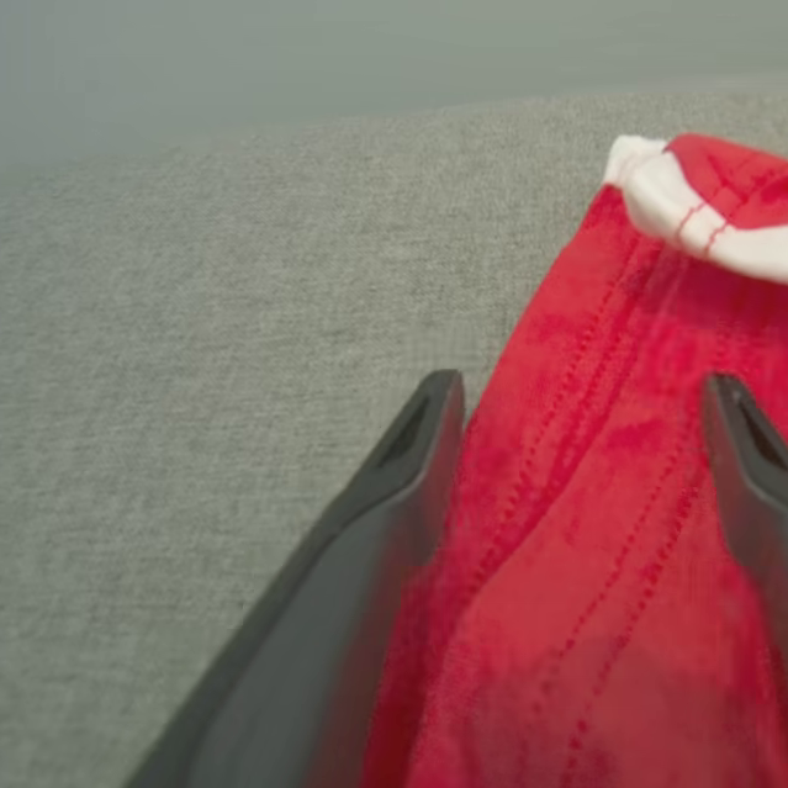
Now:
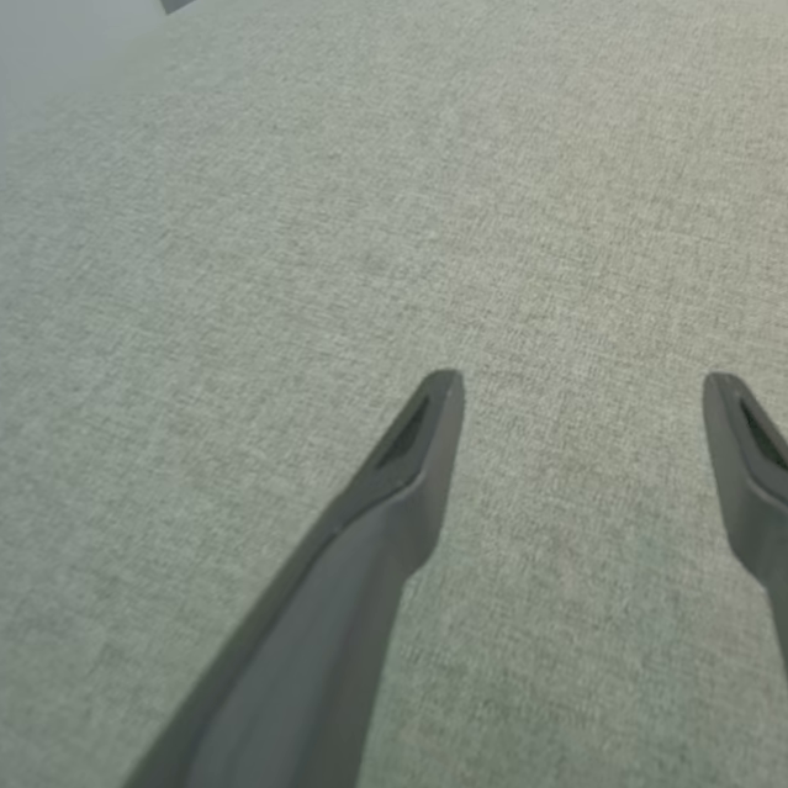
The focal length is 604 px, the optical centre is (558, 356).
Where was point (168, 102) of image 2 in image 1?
out of view
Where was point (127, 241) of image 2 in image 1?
out of view
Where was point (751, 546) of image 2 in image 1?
on the gripper
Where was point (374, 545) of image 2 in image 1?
on the gripper
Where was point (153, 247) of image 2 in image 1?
out of view
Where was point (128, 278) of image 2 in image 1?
out of view
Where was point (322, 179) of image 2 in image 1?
out of view
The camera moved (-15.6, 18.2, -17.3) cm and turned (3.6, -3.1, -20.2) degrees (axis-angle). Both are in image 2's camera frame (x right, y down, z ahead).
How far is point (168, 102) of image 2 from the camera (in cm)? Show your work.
In image 1: out of view, so can't triangulate
Depth ≈ 22.1 cm
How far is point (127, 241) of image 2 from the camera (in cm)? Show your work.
In image 1: out of view, so can't triangulate
Depth ≈ 17.5 cm
